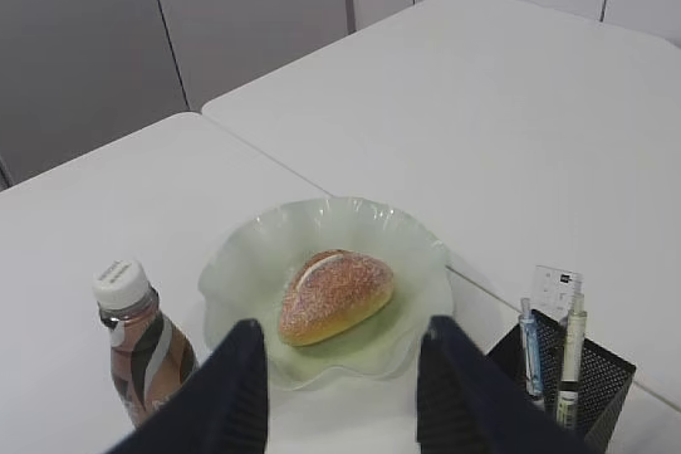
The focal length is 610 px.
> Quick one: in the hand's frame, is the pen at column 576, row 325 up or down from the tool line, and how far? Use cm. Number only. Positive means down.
14.7
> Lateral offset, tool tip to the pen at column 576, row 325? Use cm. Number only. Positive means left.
-14.6
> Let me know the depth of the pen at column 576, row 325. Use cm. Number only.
37.4
